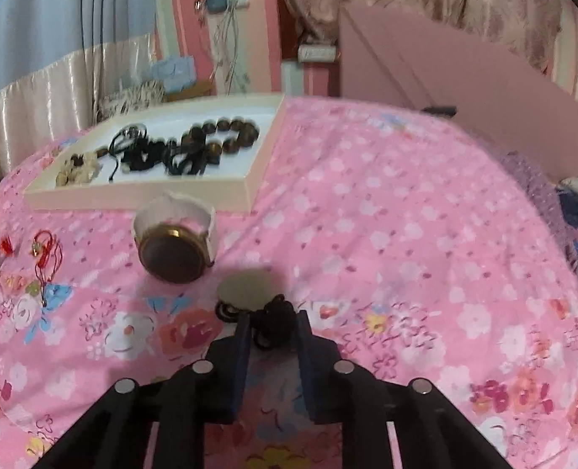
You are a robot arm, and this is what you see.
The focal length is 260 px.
Query: Is the point at 229,66 at a shallower depth than the point at 70,292? Write 1 for yes and 0 for no.
Result: 0
Query: Ranking the point at 112,75 and the point at 146,188 by distance from the camera, which comes out farther?
Result: point at 112,75
Query: How far back from the lens is the point at 62,299 (mm)?
Result: 135
